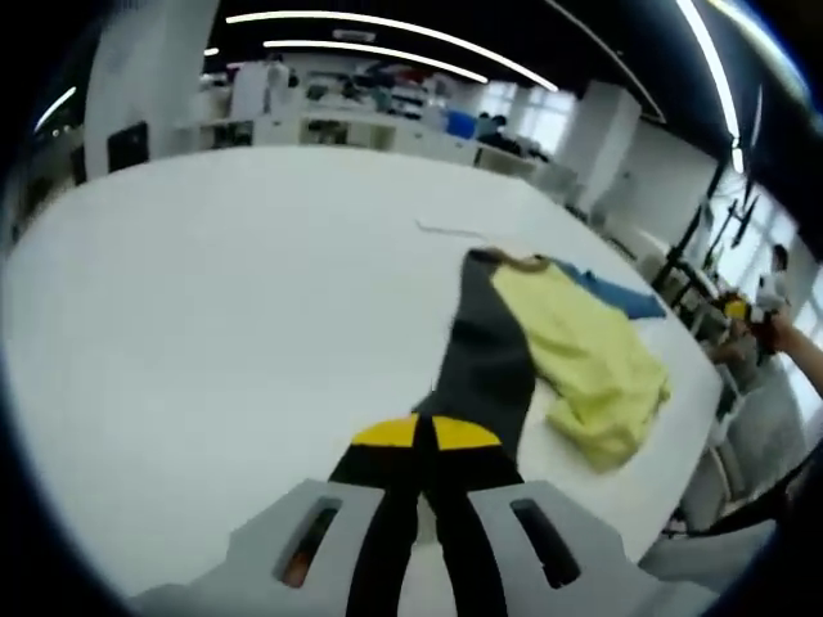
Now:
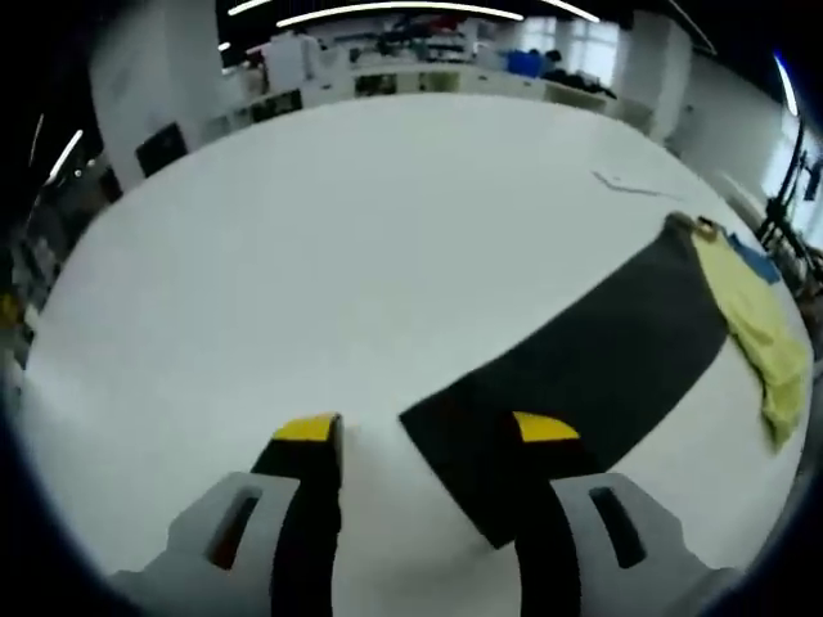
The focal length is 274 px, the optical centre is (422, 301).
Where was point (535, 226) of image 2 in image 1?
[306, 253]
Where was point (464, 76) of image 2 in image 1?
[401, 132]
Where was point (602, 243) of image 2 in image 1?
[354, 265]
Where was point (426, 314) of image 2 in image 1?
[214, 289]
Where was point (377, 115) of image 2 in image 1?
[277, 166]
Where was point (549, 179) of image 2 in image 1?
[353, 223]
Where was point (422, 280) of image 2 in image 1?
[222, 274]
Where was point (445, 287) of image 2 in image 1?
[230, 278]
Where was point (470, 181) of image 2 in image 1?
[288, 224]
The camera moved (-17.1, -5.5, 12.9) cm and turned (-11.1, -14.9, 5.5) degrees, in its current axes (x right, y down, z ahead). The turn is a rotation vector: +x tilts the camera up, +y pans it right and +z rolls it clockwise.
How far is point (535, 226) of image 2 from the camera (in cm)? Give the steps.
Same point in image 1: (306, 253)
Lens distortion: too large to triangulate
Depth by eye ≈ 21.8 cm
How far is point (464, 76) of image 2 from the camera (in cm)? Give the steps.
Same point in image 1: (401, 132)
Lens distortion: too large to triangulate
Depth by eye ≈ 151.1 cm
